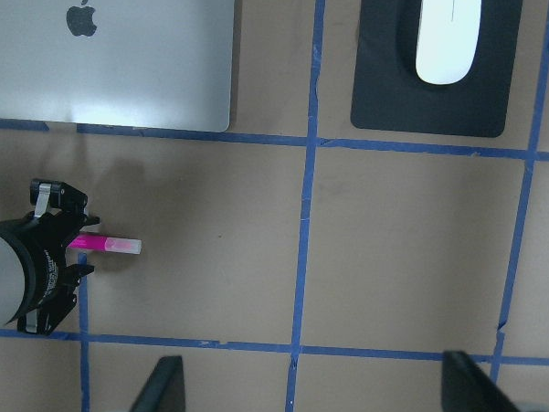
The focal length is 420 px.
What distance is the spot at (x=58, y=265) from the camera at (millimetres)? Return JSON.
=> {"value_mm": 360}
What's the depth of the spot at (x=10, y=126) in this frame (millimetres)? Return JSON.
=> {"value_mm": 456}
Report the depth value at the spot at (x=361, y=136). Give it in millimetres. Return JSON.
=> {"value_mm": 455}
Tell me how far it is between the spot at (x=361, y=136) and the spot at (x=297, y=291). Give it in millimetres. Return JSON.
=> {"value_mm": 187}
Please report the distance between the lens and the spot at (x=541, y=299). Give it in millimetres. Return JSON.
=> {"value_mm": 485}
